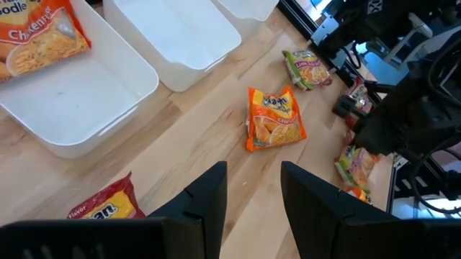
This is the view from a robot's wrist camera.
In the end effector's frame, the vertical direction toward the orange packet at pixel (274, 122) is down.
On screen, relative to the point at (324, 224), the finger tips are higher.
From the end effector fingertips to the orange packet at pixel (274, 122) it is 32.2 centimetres.
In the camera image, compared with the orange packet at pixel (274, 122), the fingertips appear lower.
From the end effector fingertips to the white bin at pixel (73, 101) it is 29.3 centimetres.
